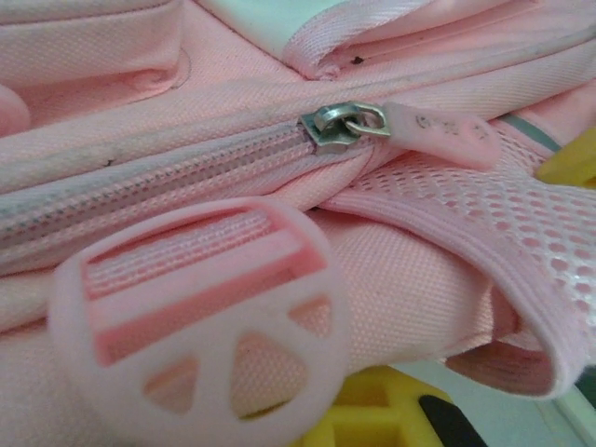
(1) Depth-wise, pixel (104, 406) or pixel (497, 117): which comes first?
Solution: pixel (104, 406)
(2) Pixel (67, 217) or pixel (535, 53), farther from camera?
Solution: pixel (535, 53)
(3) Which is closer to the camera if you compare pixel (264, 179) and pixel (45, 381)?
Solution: pixel (45, 381)
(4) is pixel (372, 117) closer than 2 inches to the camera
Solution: no
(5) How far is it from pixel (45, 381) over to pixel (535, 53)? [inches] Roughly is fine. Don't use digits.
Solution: five inches
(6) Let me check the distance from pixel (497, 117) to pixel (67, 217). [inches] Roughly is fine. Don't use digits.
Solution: four inches
